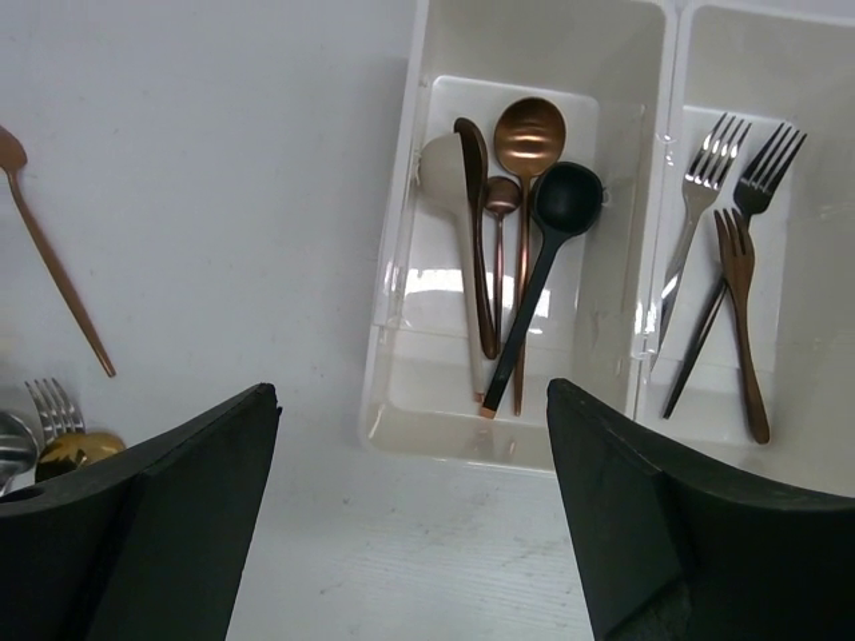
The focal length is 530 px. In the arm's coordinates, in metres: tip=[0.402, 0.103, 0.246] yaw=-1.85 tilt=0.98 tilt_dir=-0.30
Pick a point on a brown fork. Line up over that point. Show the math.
Brown fork: pixel (735, 239)
Spot straight below the gripper: (415, 386)
Gap right in the image ≈ 0.221 m
Gap up in the image ≈ 0.097 m
Image right, in the arm's axes = (cos(yaw), sin(yaw)) = (cos(-1.85), sin(-1.85)) = (-0.276, -0.961)
Image up, in the arm's axes = (-sin(yaw), cos(yaw)) = (0.961, -0.276)
Move = gap right × image right + gap up × image up = 0.221 × (-0.276, -0.961) + 0.097 × (0.961, -0.276) = (0.032, -0.239) m
New position = tip + move = (0.402, 0.103) + (0.032, -0.239) = (0.434, -0.136) m
Distance to move = √(0.032² + (-0.239)²) = 0.241 m
Lined up before the move (within 0.02 m)? 0.241 ≥ 0.02, so no
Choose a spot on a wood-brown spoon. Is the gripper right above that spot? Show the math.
Wood-brown spoon: pixel (502, 192)
Spot straight below the gripper: (415, 386)
Gap right in the image ≈ 0.061 m
Gap up in the image ≈ 0.130 m
Image right, in the arm's axes = (cos(yaw), sin(yaw)) = (cos(-1.85), sin(-1.85)) = (-0.276, -0.961)
Image up, in the arm's axes = (-sin(yaw), cos(yaw)) = (0.961, -0.276)
Move = gap right × image right + gap up × image up = 0.061 × (-0.276, -0.961) + 0.130 × (0.961, -0.276) = (0.108, -0.095) m
New position = tip + move = (0.402, 0.103) + (0.108, -0.095) = (0.510, 0.008) m
Distance to move = √(0.108² + (-0.095)²) = 0.144 m
Lined up (within 0.02 m)? 0.144 ≥ 0.02, so no
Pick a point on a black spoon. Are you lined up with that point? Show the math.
Black spoon: pixel (568, 192)
Spot straight below the gripper: (415, 386)
Gap right in the image ≈ 0.101 m
Gap up in the image ≈ 0.124 m
Image right, in the arm's axes = (cos(yaw), sin(yaw)) = (cos(-1.85), sin(-1.85)) = (-0.276, -0.961)
Image up, in the arm's axes = (-sin(yaw), cos(yaw)) = (0.961, -0.276)
Move = gap right × image right + gap up × image up = 0.101 × (-0.276, -0.961) + 0.124 × (0.961, -0.276) = (0.091, -0.131) m
New position = tip + move = (0.402, 0.103) + (0.091, -0.131) = (0.493, -0.028) m
Distance to move = √(0.091² + (-0.131)²) = 0.160 m
Lined up (within 0.02 m)? 0.160 ≥ 0.02, so no
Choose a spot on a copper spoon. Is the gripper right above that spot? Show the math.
Copper spoon: pixel (14, 156)
Spot straight below the gripper: (415, 386)
Gap right in the image ≈ -0.277 m
Gap up in the image ≈ 0.162 m
Image right, in the arm's axes = (cos(yaw), sin(yaw)) = (cos(-1.85), sin(-1.85)) = (-0.276, -0.961)
Image up, in the arm's axes = (-sin(yaw), cos(yaw)) = (0.961, -0.276)
Move = gap right × image right + gap up × image up = -0.277 × (-0.276, -0.961) + 0.162 × (0.961, -0.276) = (0.232, 0.221) m
New position = tip + move = (0.402, 0.103) + (0.232, 0.221) = (0.634, 0.324) m
Distance to move = √(0.232² + 0.221²) = 0.320 m
Lined up (within 0.02 m)? 0.320 ≥ 0.02, so no
